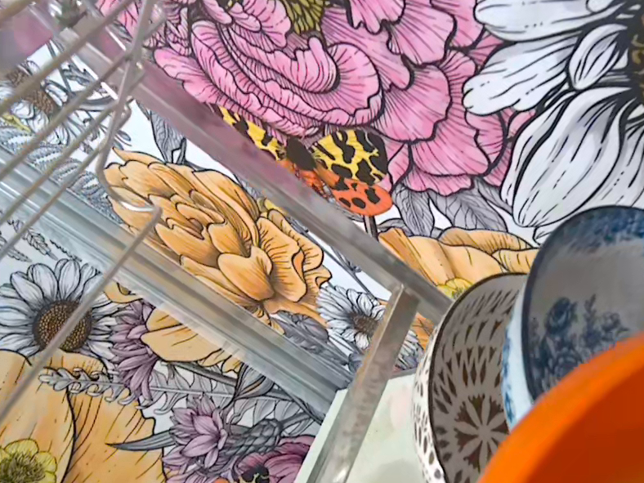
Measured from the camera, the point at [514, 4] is 23.9 centimetres away.
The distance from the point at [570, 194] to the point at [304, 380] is 51.8 centimetres.
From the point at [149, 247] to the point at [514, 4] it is 55.7 centimetres.
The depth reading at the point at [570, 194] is 30.1 centimetres.
